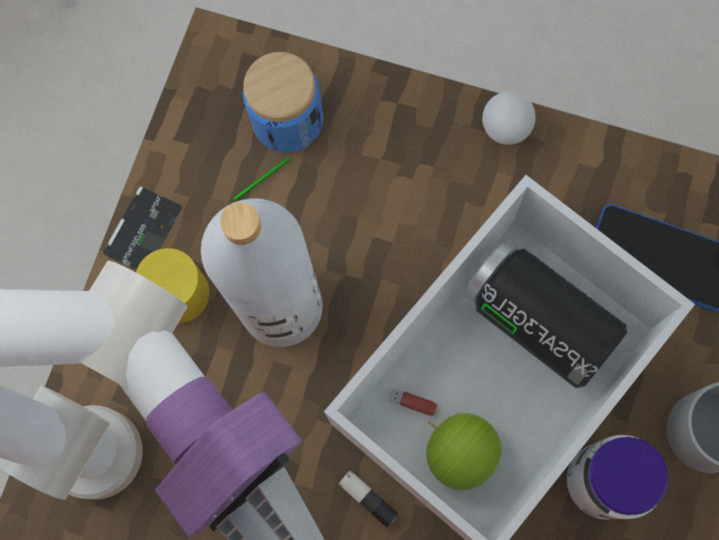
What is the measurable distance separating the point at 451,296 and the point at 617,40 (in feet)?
3.55

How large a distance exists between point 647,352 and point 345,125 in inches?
16.40

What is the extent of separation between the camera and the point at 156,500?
103.1 centimetres

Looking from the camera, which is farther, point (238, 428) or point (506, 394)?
point (506, 394)

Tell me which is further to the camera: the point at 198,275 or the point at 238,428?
the point at 198,275

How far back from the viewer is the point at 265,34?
1.16m

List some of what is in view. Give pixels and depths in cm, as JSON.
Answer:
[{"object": "USB stick", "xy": [413, 402], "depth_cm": 103.6}, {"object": "battery", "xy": [368, 498], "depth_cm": 100.8}]

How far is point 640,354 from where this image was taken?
961 mm

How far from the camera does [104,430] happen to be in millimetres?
905

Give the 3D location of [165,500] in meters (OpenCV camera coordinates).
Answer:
(-0.147, 0.175, 0.766)

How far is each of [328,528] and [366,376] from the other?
0.18 metres

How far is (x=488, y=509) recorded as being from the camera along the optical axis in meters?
1.02

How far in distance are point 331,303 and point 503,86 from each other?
3.265 feet

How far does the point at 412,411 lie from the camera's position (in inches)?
41.06

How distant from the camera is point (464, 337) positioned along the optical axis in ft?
3.48

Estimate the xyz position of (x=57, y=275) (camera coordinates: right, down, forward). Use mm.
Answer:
(-562, 10, 1874)

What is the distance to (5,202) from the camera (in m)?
1.91

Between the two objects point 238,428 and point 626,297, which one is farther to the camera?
point 626,297
